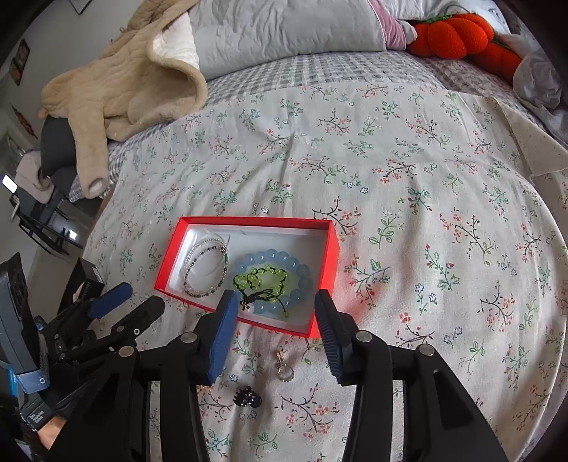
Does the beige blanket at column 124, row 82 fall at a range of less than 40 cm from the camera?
No.

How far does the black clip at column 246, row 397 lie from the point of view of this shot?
Approx. 16.6 cm.

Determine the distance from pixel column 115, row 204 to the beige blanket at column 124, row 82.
Approx. 63.3 cm.

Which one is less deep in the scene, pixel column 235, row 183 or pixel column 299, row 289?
Pixel column 299, row 289.

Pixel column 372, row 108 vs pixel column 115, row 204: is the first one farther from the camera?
No.

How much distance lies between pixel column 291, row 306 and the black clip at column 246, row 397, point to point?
Approx. 10.5 cm.

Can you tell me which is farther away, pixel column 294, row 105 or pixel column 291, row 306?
Pixel column 294, row 105.

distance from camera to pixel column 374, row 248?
Approx. 20.5 cm.

